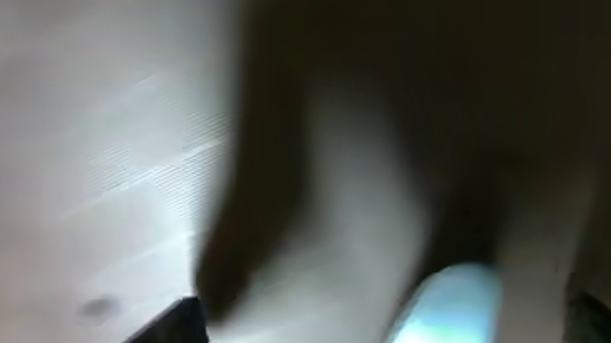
From this vantage point, how far off is pixel (86, 340)? Report lengths in mm.
=> ~114 mm
Which sits closer to the camera, pixel (372, 44) or pixel (266, 293), in this frame?
=> Pixel (372, 44)
What's the z-distance of pixel (598, 281) from the camera? Report lengths in mm.
=> ~90 mm
Pixel (598, 281) and pixel (266, 293): distance? Report lengths in mm.
=> ~59 mm
Pixel (106, 248) and pixel (374, 51): which one is nearer to the camera?
=> Pixel (374, 51)
Let me know the depth of pixel (92, 32). Report lengths in mm.
=> ~85 mm
